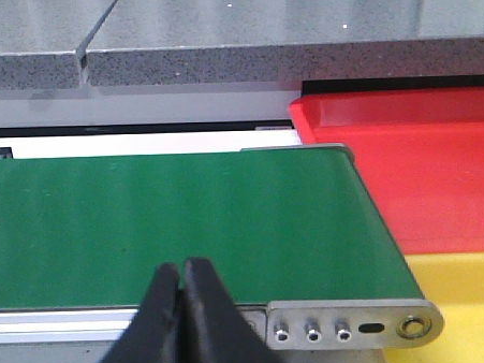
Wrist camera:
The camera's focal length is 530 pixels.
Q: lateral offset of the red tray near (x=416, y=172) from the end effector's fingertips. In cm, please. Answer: 20.7 centimeters right
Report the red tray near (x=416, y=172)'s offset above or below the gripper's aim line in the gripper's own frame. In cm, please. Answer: 10.7 centimeters down
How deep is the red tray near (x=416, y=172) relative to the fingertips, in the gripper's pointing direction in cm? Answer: 34.3 centimeters
